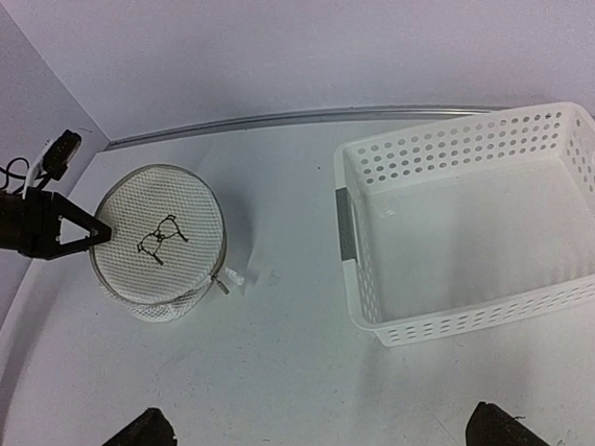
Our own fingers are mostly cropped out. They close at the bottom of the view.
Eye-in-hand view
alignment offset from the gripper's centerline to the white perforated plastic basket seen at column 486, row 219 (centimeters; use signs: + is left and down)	[-18.2, 4.1]
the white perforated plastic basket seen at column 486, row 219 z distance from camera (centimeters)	36.5
